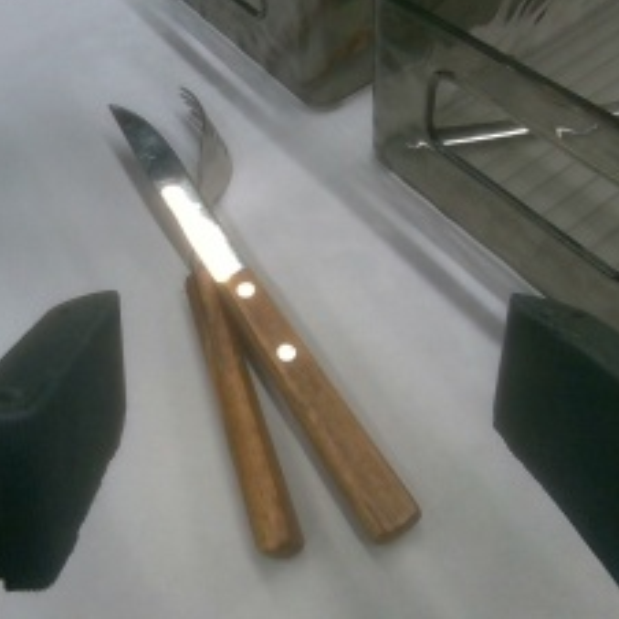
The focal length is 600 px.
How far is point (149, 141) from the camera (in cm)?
24.9
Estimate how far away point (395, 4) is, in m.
0.179
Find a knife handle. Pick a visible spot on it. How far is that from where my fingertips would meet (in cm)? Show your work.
Where the fingertips would meet: pixel (303, 325), depth ≈ 11.2 cm
Knife handle: pixel (379, 502), depth ≈ 16.3 cm
Ahead = object depth - fingertip depth = 16.3 - 11.2 = 5.1 cm
Right of the fingertips ≈ 2.5 cm
Down from the fingertips ≈ 5.2 cm
Total distance = √(ahead² + right² + down²) = √(5.1² + 2.5² + 5.2²) = 7.7 cm
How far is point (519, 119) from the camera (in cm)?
16.3
